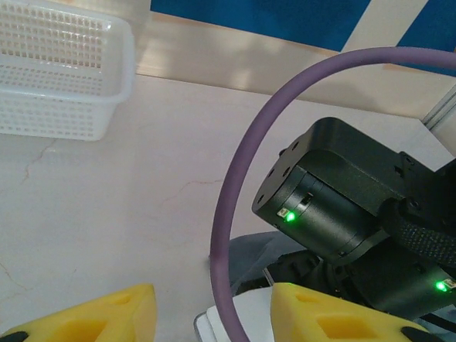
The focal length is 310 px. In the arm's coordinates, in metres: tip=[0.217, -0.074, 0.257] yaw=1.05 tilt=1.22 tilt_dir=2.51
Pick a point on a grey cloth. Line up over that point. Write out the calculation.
Grey cloth: at (252, 251)
Spot straight below the gripper: below the picture
Error right in the picture ≈ 0.118 m
Error up in the picture ≈ 0.170 m
Picture right, in the arm's axes = (cos(yaw), sin(yaw)) = (cos(1.05), sin(1.05)) = (0.498, 0.867)
Picture up, in the arm's axes = (-sin(yaw), cos(yaw)) = (-0.867, 0.498)
Move = error right × picture right + error up × picture up = 0.118 × (0.498, 0.867) + 0.170 × (-0.867, 0.498) = (-0.089, 0.187) m
Goal = tip + move = (0.217, -0.074) + (-0.089, 0.187) = (0.128, 0.113) m
Length of the move = √((-0.089)² + 0.187²) = 0.207 m
Lined up before the move (within 0.02 m)? 0.207 ≥ 0.02, so no
